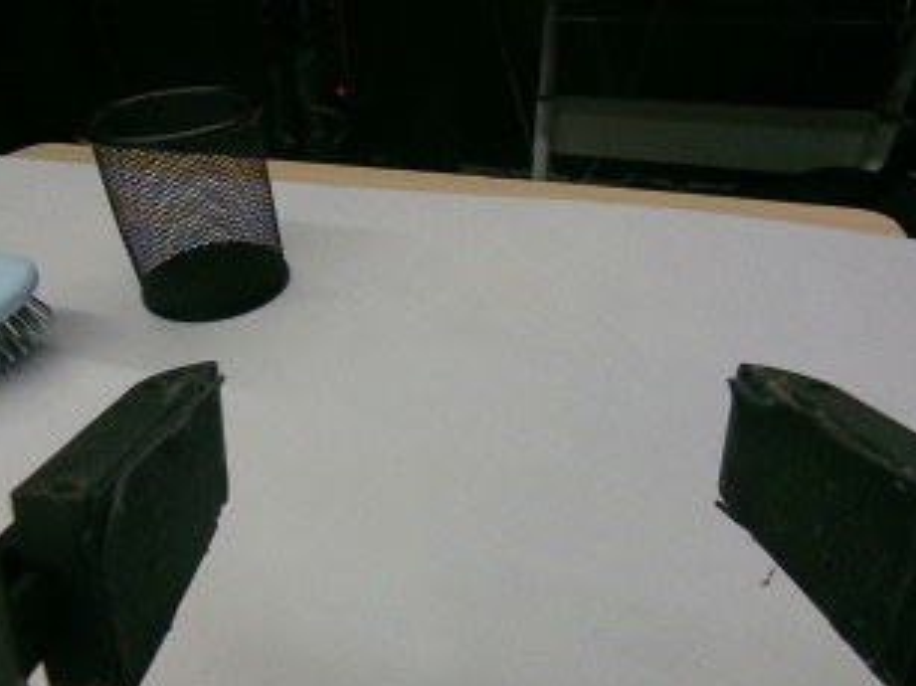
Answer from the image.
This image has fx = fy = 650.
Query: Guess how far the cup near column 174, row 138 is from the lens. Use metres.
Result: 0.284
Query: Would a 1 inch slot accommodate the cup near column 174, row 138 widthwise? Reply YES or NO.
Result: NO
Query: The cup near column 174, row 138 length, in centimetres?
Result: 12.7
